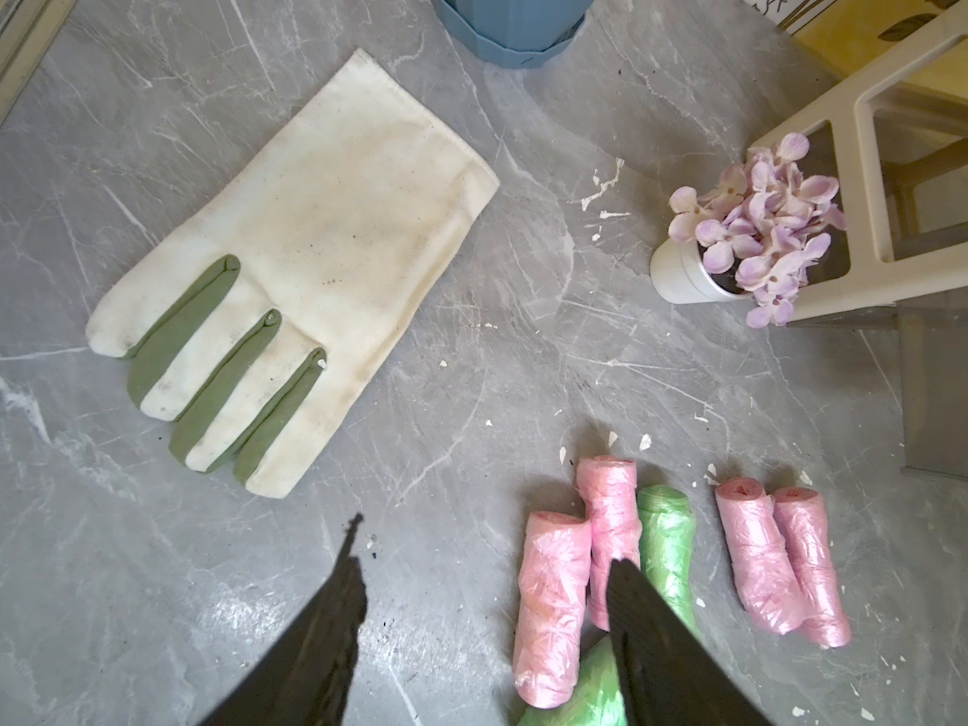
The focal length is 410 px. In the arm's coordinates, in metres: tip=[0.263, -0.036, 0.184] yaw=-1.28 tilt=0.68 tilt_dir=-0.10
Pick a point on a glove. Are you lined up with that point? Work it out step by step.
Glove: pixel (305, 251)
Spot straight below the gripper: (402, 478)
Gap right in the picture ≈ -0.064 m
Gap up in the picture ≈ 0.132 m
Picture right, in the arm's axes = (cos(yaw), sin(yaw)) = (cos(-1.28), sin(-1.28)) = (0.287, -0.958)
Picture up, in the arm's axes = (-sin(yaw), cos(yaw)) = (0.958, 0.287)
Move = gap right · picture right + gap up · picture up = -0.064 · (0.287, -0.958) + 0.132 · (0.958, 0.287) = (0.108, 0.099) m
Goal = tip + move = (0.263, -0.036) + (0.108, 0.099) = (0.371, 0.063) m
Length of the move = √(0.108² + 0.099²) = 0.147 m
Lined up (within 0.02 m)? 0.147 ≥ 0.02, so no
